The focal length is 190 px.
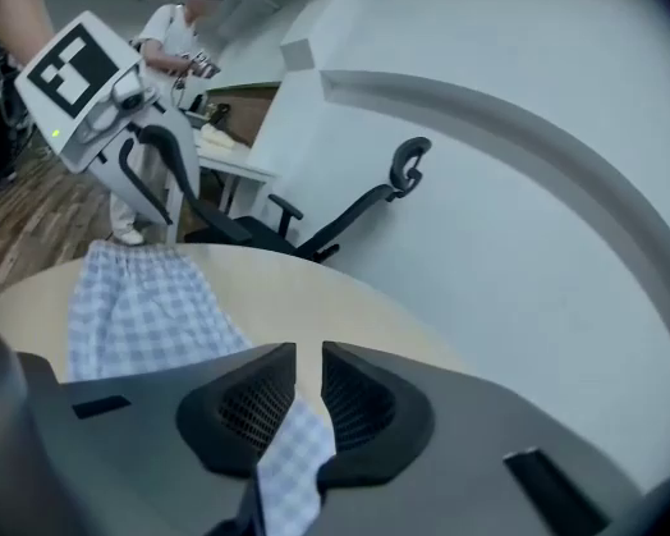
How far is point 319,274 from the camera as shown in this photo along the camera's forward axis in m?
0.434

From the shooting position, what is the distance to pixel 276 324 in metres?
0.263

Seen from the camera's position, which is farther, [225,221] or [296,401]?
[225,221]

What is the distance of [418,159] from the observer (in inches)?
23.26

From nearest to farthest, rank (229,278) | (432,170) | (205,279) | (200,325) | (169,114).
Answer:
1. (169,114)
2. (200,325)
3. (205,279)
4. (229,278)
5. (432,170)

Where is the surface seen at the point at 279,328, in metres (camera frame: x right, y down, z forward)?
(-0.076, 0.085, 0.261)

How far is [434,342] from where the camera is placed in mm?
456

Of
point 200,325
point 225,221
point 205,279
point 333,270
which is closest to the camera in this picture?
point 200,325

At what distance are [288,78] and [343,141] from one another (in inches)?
30.12

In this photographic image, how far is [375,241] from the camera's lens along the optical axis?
35.96 inches

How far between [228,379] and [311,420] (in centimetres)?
17.0

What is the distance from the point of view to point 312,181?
3.718ft

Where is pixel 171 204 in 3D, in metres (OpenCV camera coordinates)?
(-0.838, -0.317, 0.762)

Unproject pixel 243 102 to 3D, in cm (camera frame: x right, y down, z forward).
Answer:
(-112.8, -210.5, 179.1)

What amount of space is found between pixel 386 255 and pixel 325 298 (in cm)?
58.4

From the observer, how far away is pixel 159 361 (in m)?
0.135

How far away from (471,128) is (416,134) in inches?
9.61

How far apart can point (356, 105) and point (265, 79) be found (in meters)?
1.302

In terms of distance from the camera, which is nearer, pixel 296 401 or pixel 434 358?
pixel 296 401

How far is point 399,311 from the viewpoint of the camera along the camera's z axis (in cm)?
49.2

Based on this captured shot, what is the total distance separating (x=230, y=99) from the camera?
204.6 cm

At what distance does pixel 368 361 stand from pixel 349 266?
0.921 metres

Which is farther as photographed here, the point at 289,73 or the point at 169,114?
the point at 289,73
